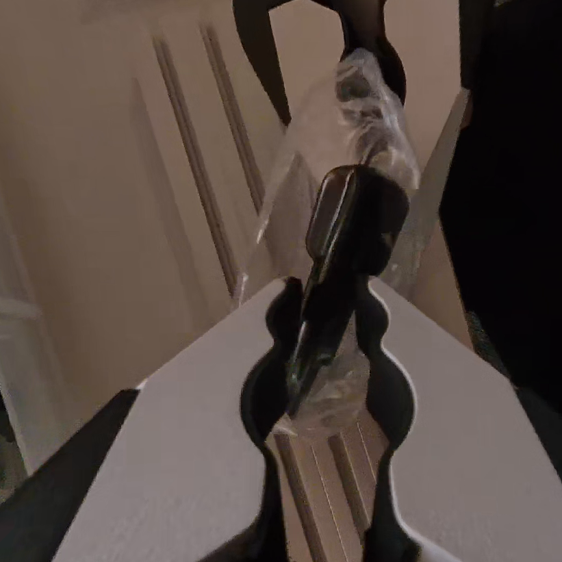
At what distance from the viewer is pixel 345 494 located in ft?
1.023

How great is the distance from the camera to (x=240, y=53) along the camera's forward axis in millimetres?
363

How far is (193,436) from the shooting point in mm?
85

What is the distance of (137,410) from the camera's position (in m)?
0.091

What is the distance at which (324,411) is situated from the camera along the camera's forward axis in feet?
0.527

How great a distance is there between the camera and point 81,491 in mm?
76
